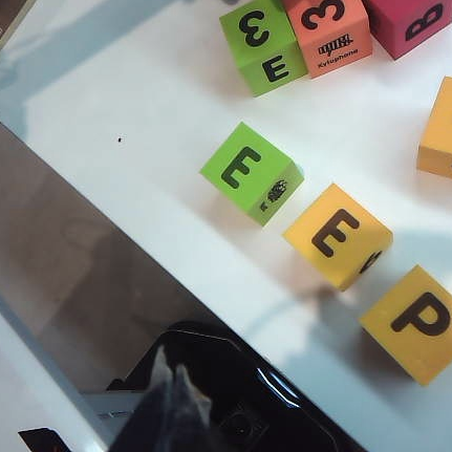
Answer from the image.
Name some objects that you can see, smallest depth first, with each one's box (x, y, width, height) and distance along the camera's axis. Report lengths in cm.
- yellow letter block: [284, 184, 108, 108]; 30.9 cm
- green letter block: [200, 123, 103, 102]; 34.0 cm

